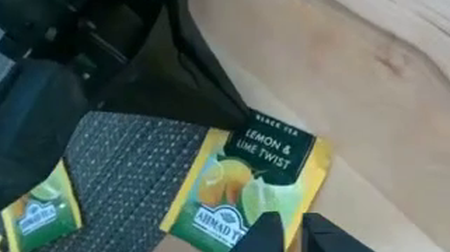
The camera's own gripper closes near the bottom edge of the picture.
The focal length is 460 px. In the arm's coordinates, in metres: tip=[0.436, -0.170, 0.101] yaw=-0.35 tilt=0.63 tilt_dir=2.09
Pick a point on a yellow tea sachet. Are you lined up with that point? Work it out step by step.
Yellow tea sachet: at (260, 168)
Where the gripper would land if it went straight down: (393, 211)
Offset right in the image: about -0.063 m
Offset up in the image: about 0.020 m
Image right, in the arm's axes = (cos(yaw), sin(yaw)) = (cos(-0.35), sin(-0.35)) = (0.939, -0.343)
Image up, in the arm's axes = (-sin(yaw), cos(yaw)) = (0.343, 0.939)
Move = offset right * image right + offset up * image up = -0.063 * (0.939, -0.343) + 0.020 * (0.343, 0.939) = (-0.052, 0.040) m
Goal = tip + move = (0.436, -0.170) + (-0.052, 0.040) = (0.384, -0.130) m
Length of the move = sqrt((-0.052)^2 + 0.040^2) = 0.066 m
Lined up (within 0.02 m)? 0.066 >= 0.02, so no
